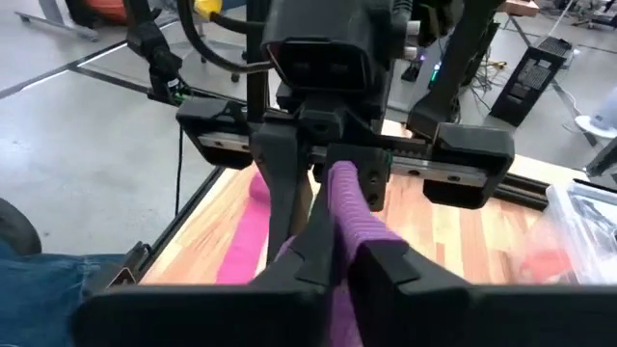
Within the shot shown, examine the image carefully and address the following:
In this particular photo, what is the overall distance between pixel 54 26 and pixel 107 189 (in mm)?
2039

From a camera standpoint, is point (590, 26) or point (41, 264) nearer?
point (41, 264)

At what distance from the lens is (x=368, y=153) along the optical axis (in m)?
0.151

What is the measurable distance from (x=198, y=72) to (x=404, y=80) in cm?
170.4

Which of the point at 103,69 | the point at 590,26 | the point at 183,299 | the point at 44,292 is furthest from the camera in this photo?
the point at 590,26

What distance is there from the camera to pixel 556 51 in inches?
80.02

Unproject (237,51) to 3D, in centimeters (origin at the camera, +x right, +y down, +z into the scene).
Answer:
(-58.5, -101.9, 264.0)

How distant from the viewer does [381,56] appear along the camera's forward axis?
0.145 metres

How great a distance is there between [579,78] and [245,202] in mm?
4033

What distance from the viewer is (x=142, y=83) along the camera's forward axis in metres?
2.175

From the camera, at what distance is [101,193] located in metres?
1.429

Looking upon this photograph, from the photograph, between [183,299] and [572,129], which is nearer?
[183,299]

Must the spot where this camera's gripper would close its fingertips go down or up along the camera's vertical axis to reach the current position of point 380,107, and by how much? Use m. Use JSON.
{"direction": "up", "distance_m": 0.053}

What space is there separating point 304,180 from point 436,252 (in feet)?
1.438

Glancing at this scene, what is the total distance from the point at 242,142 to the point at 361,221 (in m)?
0.126

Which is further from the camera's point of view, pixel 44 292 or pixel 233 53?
pixel 233 53

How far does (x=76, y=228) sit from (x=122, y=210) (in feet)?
0.588

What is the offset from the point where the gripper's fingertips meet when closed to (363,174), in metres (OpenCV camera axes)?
(0.019, -0.017, 0.049)

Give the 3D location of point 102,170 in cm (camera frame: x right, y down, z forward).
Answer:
(-101.1, -0.6, 153.4)

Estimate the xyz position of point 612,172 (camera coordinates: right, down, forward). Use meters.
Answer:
(1.597, 0.004, 1.609)

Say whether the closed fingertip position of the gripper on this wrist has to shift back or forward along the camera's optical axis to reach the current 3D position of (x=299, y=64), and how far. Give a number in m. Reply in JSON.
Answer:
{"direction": "forward", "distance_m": 0.035}

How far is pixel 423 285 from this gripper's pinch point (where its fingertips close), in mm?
53

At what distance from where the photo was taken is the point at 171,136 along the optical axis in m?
1.784

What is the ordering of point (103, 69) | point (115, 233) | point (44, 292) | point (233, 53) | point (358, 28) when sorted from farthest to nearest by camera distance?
point (233, 53) > point (103, 69) > point (115, 233) > point (44, 292) > point (358, 28)

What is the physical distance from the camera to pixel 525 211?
0.622m

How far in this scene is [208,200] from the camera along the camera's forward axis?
555mm

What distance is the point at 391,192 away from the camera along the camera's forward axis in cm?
62.6
